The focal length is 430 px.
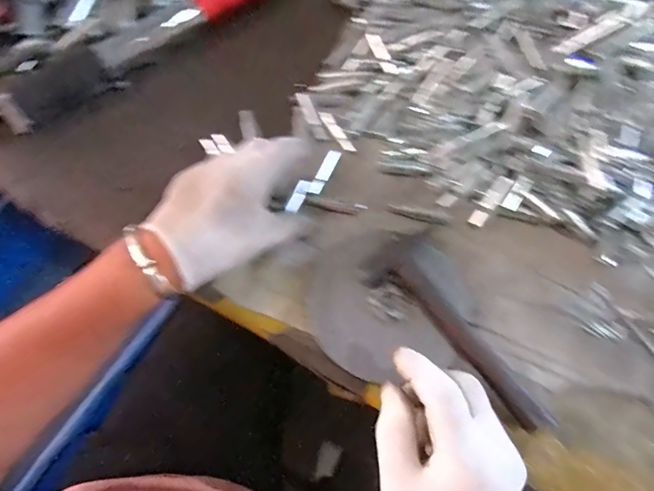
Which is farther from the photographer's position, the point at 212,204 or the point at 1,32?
the point at 1,32

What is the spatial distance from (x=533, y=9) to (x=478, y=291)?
0.846 ft

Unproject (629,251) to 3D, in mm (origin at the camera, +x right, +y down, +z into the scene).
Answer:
(253, 5, 358)

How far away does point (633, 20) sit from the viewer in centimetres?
35.6

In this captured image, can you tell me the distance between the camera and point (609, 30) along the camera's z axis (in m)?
0.359

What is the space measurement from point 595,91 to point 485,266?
0.587 feet

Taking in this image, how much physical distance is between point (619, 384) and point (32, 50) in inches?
24.41

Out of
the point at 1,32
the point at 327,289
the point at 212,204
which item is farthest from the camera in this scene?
the point at 1,32

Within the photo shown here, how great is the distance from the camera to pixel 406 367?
27.3 centimetres

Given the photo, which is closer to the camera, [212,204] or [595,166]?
[212,204]

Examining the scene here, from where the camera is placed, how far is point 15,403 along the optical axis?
11.40 inches

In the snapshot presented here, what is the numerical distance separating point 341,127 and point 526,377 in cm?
27.5

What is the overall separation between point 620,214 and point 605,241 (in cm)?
2.6

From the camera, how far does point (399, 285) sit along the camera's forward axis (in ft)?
1.183

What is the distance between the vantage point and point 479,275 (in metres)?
0.368

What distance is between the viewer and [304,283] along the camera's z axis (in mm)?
364

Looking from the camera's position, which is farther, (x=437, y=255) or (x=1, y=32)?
(x=1, y=32)

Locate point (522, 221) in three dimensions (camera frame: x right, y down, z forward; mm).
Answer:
(175, -22, 383)

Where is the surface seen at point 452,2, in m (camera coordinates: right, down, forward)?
(0.121, -0.235, 0.413)

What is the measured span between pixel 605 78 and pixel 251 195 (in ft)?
1.039

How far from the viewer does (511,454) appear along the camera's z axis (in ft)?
0.864

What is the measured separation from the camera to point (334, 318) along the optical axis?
0.350 m

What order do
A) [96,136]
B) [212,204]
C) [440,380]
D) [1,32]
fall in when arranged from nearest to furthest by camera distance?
[440,380] → [212,204] → [1,32] → [96,136]
